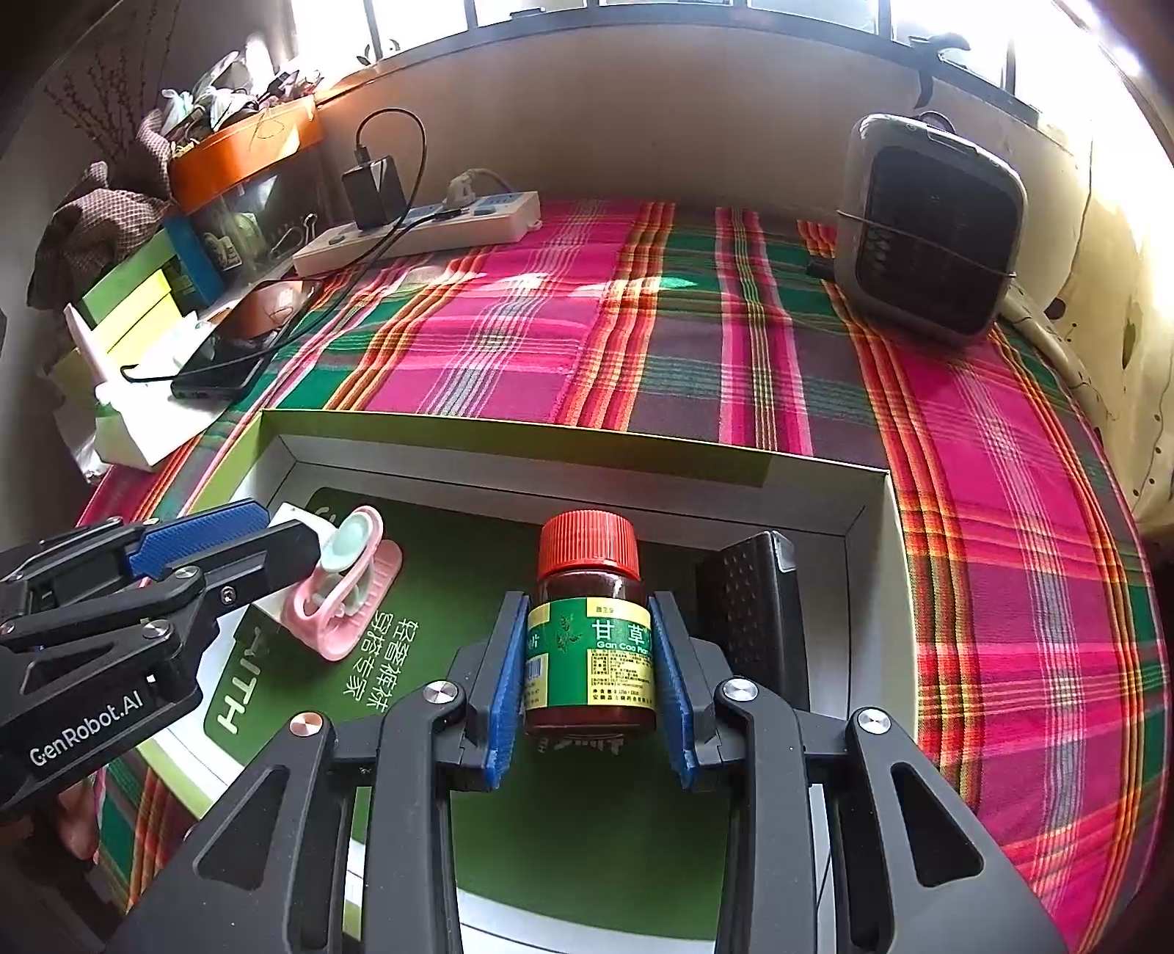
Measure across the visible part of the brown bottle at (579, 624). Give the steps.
Physical span ≈ 2.9 cm
Edges: (526, 627), (650, 621)
Span in the image = sqrt((650 - 526)^2 + (627 - 621)^2) = 124 px
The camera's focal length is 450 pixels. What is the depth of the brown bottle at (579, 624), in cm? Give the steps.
Depth = focal length * physical span / span in the image = 450 * 2.9 / 124 = 10.5 cm
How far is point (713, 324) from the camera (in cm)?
22.2
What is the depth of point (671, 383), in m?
0.195
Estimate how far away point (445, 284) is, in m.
0.281
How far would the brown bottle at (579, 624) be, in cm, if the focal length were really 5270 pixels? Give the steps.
Depth = focal length * physical span / span in the image = 5270 * 2.9 / 124 = 123.2 cm
